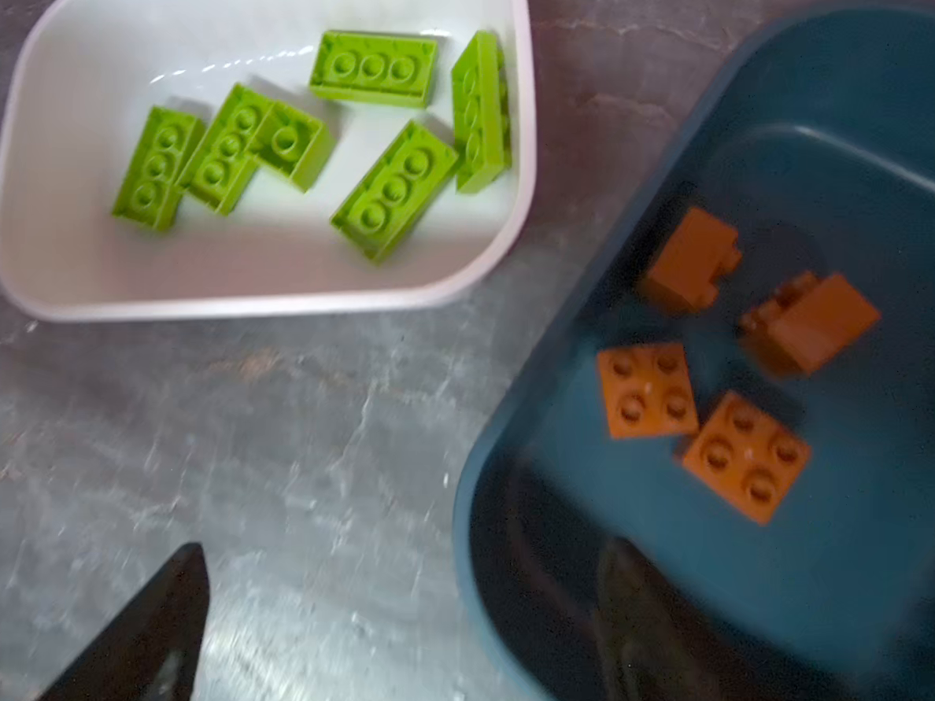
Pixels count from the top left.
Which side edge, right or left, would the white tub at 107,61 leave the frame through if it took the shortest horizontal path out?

Left.

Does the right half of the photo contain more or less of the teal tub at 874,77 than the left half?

More.

